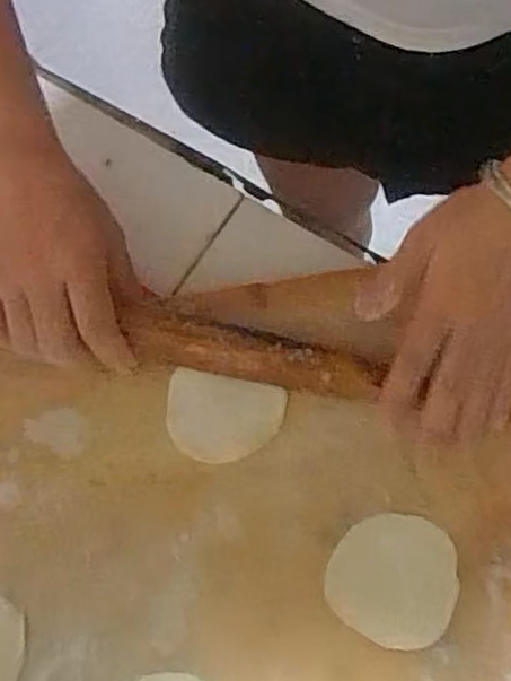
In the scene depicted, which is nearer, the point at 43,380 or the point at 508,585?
the point at 508,585

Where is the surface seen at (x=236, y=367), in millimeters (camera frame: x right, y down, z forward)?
(-10, 15, 409)

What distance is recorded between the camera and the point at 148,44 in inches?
60.23

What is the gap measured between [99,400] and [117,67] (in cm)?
125.6

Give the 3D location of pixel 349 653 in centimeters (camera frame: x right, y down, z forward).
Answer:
(5.0, 16.7, 39.2)

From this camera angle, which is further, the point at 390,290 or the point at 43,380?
the point at 43,380

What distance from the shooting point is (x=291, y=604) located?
40.1cm

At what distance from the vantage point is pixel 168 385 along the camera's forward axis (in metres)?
0.437

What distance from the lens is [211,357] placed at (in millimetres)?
409

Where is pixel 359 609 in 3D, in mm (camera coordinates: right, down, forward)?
(57, 147, 398)

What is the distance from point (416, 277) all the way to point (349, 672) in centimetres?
21.5

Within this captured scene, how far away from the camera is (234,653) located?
39.5cm

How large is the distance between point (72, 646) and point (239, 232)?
0.272m

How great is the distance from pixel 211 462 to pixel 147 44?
1.319 meters

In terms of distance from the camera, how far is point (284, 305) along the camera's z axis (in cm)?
44.9

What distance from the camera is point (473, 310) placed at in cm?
39.4

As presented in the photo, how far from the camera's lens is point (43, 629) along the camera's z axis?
40.1 cm

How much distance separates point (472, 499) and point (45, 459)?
9.68 inches

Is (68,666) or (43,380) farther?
(43,380)

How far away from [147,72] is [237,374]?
1287 mm

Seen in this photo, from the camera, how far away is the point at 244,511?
16.36 inches
